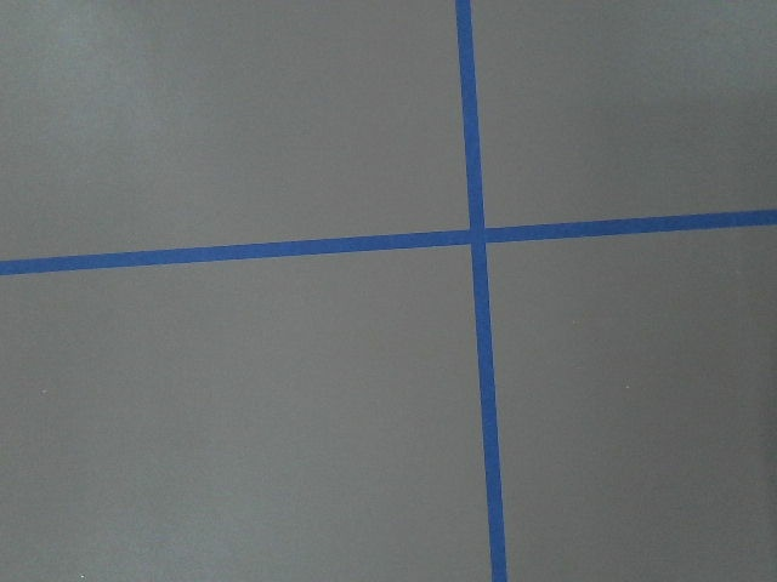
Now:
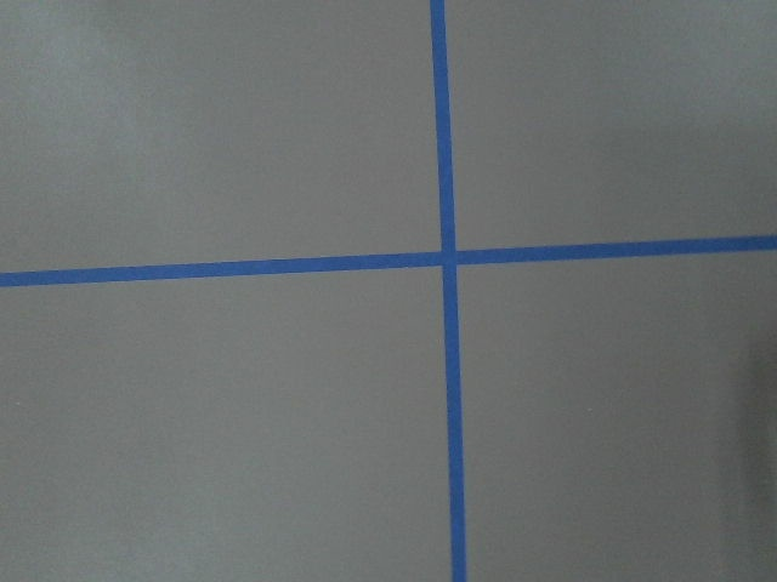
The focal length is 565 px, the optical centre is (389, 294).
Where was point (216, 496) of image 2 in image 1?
[246, 482]
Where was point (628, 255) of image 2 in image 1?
[664, 229]
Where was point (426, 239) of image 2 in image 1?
[454, 217]
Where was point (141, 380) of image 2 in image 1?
[166, 366]
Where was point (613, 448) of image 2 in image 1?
[649, 427]
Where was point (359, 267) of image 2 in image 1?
[386, 247]
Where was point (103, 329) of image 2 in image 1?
[126, 315]
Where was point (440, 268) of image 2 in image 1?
[469, 247]
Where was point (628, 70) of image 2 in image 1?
[663, 36]
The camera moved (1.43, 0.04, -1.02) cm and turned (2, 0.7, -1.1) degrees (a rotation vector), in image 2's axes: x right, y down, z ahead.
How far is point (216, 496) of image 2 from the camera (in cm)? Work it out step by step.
In image 1: (246, 482)
Lens distortion: small
Corrected for the turn = (246, 482) rotated by (-2, -0.7, 1.1) degrees = (233, 502)
Disparity in x = 233 − 216 = 17 px
Pixels from centre = 233 − 389 = -156 px
Depth = (focal length × move right − pixels from centre × move ahead) / disparity = (565 × 1.43 − (-156) × (-1.02)) / 17 = (807.95 − 159.12) / 17 = 648.83 / 17 = 38.2 cm
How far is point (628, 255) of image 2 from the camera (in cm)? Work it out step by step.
In image 1: (664, 229)
Lens distortion: small
Corrected for the turn = (664, 229) rotated by (-2, -0.7, 1.1) degrees = (656, 254)
Disparity in x = 656 − 628 = 28 px
Pixels from centre = 656 − 389 = 267 px
Depth = (focal length × move right − pixels from centre × move ahead) / disparity = (565 × 1.43 − 267 × (-1.02)) / 28 = (807.95 − (-272.34)) / 28 = 1080.29 / 28 = 38.6 cm
